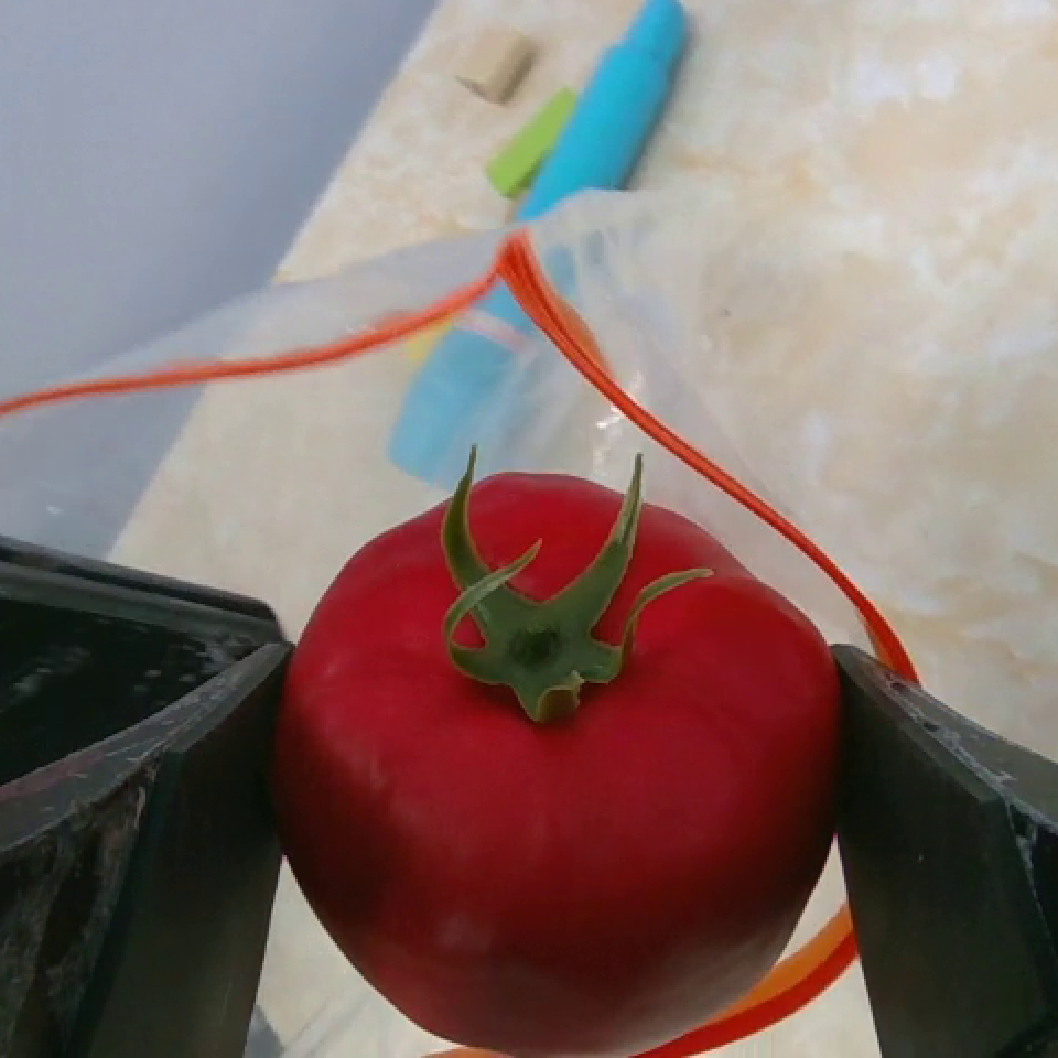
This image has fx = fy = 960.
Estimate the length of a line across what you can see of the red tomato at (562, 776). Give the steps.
True size ≈ 7.3 cm
Opposite edges: (346, 566), (765, 973)
Size in the image = √((765 − 346)² + (973 − 566)²) = 584 px
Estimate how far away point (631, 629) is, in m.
0.11
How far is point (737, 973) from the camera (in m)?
0.11
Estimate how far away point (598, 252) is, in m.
0.40
